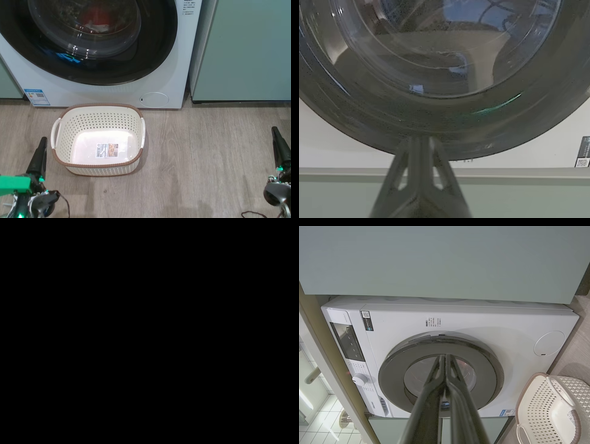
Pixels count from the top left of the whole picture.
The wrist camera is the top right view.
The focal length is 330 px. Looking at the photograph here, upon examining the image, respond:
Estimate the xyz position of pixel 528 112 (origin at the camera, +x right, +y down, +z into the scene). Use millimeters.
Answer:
(117, 5, 480)

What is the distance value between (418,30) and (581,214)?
1.507 feet

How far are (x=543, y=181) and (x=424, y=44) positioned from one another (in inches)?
12.76

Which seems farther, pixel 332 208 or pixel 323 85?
pixel 332 208

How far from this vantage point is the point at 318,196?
0.641 m

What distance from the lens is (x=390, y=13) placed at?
46.8 cm

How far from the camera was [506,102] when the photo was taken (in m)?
0.480

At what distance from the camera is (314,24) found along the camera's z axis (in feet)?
1.403

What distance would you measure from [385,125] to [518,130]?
0.196 m

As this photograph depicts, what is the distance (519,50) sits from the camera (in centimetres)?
47.2

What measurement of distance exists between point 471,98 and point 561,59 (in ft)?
0.438

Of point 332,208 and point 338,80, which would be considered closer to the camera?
point 338,80

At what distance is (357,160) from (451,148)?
7.08 inches

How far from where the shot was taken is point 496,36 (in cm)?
47.0

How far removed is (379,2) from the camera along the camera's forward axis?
461 mm

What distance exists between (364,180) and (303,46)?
0.286 metres

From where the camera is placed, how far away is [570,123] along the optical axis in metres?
0.523

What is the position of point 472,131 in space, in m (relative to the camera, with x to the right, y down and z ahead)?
(0.041, 0.034, 0.500)

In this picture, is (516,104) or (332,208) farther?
(332,208)

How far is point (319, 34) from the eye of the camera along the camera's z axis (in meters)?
0.434

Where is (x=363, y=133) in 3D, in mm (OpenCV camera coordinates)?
(-123, 37, 497)
